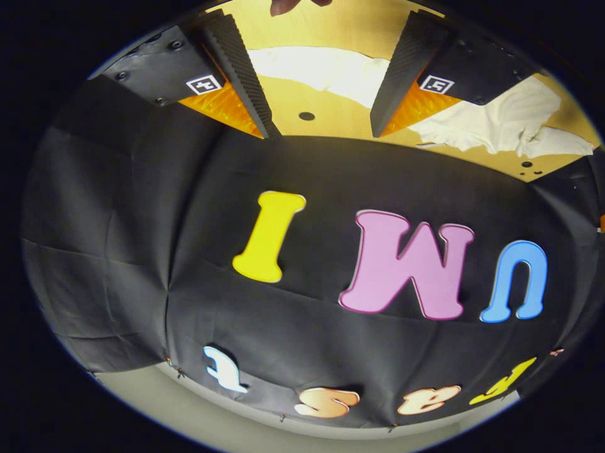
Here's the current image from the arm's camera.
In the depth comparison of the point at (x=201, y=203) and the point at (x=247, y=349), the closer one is the point at (x=247, y=349).
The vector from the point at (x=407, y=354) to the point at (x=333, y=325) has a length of 250 mm.
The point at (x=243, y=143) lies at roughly 747 mm from the camera.
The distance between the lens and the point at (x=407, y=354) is 401 mm.
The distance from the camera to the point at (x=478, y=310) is 377 mm.
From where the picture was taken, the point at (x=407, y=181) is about 551 mm away.
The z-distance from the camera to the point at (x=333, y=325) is 483 mm.
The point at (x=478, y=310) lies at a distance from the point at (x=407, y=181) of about 522 mm.
